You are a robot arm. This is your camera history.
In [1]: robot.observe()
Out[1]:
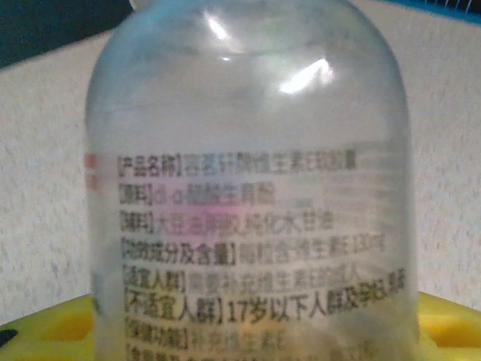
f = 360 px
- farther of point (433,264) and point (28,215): point (28,215)
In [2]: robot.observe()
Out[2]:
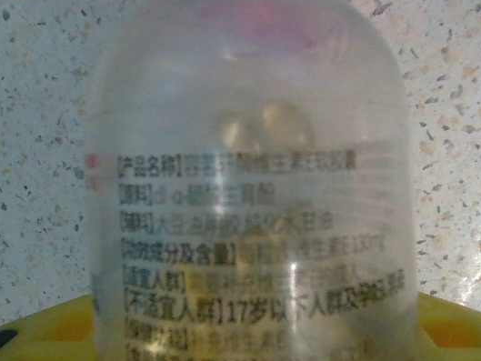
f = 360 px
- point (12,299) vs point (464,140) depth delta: 2.1 inches
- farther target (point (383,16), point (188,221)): point (383,16)
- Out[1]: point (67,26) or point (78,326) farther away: point (67,26)
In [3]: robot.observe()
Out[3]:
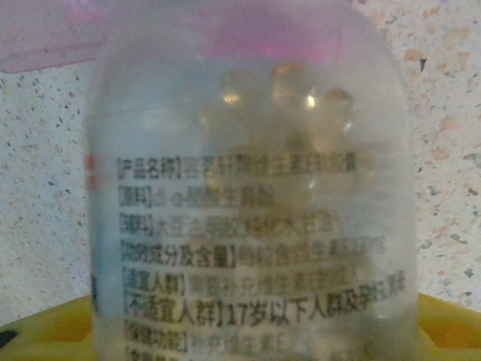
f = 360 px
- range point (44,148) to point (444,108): 6.9 inches
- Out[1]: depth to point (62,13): 19.8 inches
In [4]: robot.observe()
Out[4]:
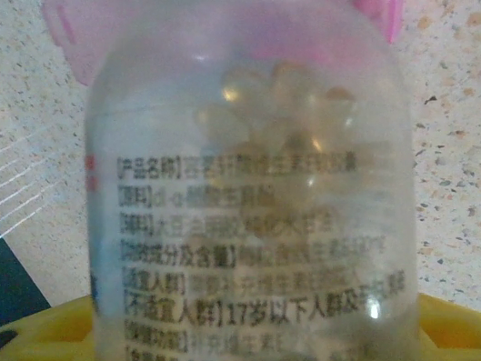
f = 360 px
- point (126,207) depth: 2.1 inches
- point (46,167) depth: 9.9 inches
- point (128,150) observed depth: 2.1 inches
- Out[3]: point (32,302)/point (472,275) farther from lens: point (32,302)
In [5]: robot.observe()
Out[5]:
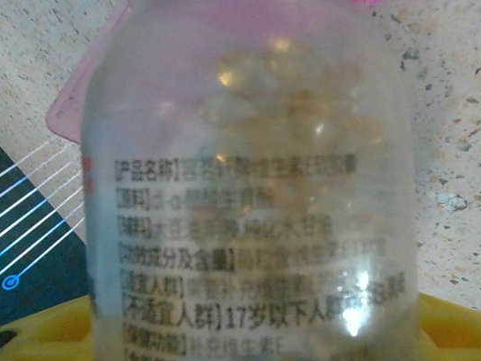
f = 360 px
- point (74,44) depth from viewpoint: 6.3 inches
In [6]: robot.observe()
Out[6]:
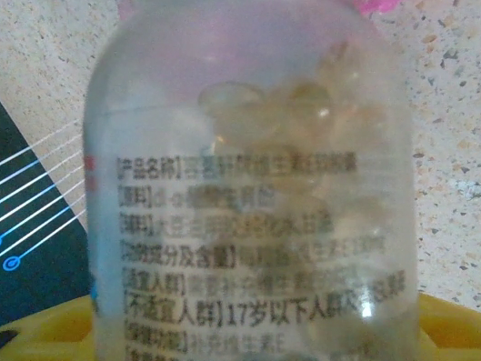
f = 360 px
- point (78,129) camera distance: 11.3 inches
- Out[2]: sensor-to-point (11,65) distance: 5.3 inches
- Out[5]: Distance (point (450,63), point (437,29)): 0.3 inches
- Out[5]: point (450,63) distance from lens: 3.0 inches
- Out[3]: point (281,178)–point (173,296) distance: 0.9 inches
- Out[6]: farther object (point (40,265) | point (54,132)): point (40,265)
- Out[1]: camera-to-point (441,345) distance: 2.7 inches
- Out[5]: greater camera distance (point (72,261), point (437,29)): point (72,261)
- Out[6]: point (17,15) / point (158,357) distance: 10.4 inches
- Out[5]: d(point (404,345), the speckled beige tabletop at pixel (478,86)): 2.3 inches
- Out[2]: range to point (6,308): 6.3 inches
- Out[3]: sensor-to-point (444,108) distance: 3.4 inches
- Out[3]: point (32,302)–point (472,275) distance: 13.1 inches
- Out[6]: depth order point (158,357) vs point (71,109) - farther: point (71,109)
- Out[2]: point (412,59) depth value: 4.1 inches
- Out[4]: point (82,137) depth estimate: 8.0 inches
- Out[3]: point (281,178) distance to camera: 1.9 inches
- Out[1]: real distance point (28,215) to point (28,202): 0.6 inches
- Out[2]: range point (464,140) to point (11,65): 6.4 inches
